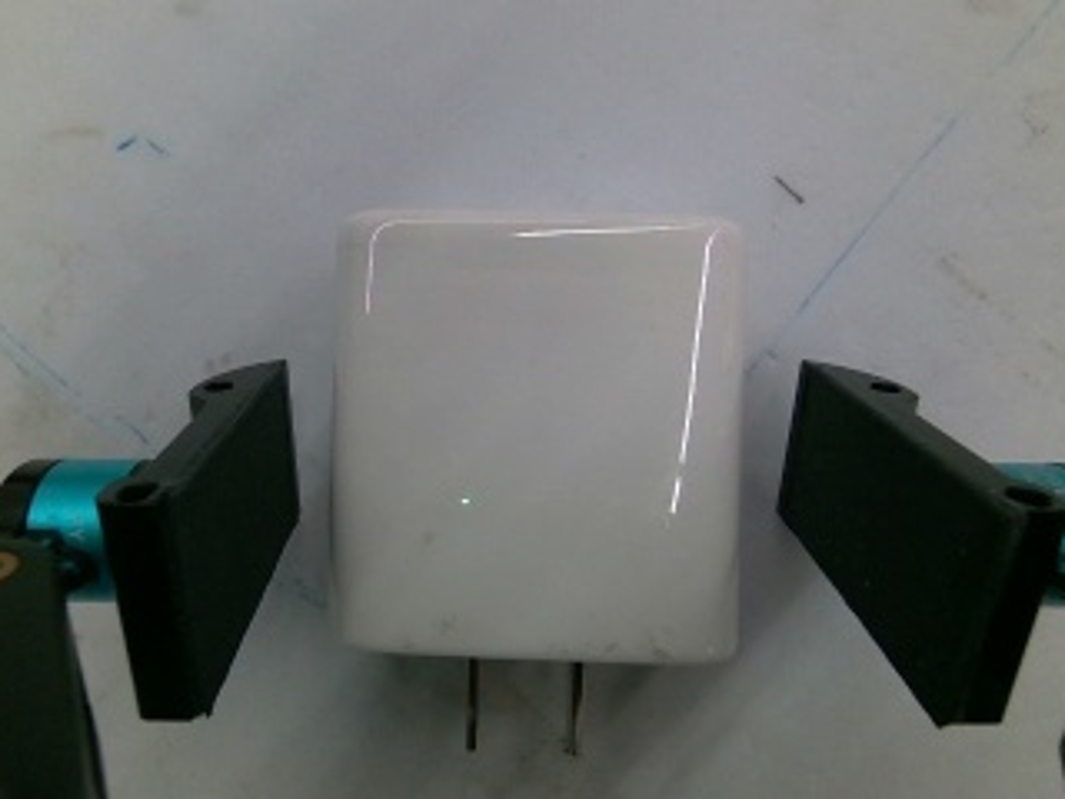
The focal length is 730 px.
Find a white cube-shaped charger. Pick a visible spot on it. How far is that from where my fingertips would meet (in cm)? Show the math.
Where the fingertips would meet: at (537, 447), depth ~ 11.4 cm
White cube-shaped charger: at (537, 377), depth ~ 8.0 cm
Ahead = object depth - fingertip depth = 8.0 - 11.4 = -3.4 cm
Right of the fingertips ~ -0.3 cm
Down from the fingertips ~ -1.0 cm
Straight-line distance = sqrt(ahead**2 + right**2 + down**2) = sqrt((-3.4)**2 + (-0.3)**2 + (-1.0)**2) = 3.6 cm
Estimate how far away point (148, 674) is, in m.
0.066
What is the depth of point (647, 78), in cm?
10.5
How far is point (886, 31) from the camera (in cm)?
10.3
